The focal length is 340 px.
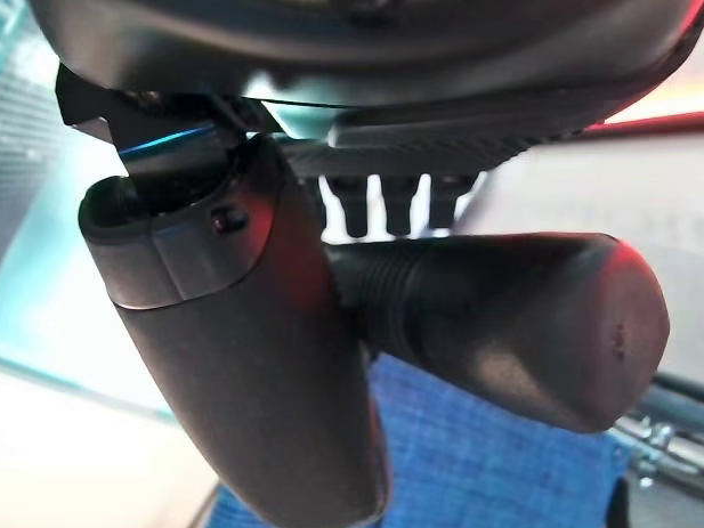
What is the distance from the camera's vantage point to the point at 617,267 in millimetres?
60

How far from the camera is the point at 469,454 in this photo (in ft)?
1.037

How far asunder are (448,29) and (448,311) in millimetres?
49

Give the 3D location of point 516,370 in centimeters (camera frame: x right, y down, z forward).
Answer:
(3.2, 2.1, 6.6)

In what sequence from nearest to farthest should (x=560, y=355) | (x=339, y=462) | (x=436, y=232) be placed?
1. (x=560, y=355)
2. (x=339, y=462)
3. (x=436, y=232)

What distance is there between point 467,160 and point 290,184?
4.0cm

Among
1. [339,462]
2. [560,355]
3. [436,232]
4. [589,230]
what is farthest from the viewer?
[589,230]

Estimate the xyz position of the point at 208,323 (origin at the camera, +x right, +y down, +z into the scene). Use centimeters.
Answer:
(-2.7, 1.1, 6.4)

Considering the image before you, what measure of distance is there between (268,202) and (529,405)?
2.67 inches

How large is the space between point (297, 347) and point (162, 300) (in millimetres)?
26

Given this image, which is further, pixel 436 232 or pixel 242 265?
pixel 436 232

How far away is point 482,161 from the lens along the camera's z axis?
0.078 meters

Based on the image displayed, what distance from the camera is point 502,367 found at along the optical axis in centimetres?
6.8

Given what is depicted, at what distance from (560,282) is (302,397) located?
0.183ft

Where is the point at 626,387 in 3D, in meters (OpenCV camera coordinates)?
(0.053, 0.024, 0.065)

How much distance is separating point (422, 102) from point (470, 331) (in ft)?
0.142

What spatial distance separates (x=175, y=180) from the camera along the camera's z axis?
6.0 centimetres

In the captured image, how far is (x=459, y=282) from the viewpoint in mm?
72

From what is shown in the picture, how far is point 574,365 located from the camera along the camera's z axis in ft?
0.196

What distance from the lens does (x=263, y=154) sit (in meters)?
0.063

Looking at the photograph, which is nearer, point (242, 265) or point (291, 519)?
point (242, 265)

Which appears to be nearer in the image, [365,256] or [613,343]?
[613,343]

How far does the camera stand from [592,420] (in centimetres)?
6.7
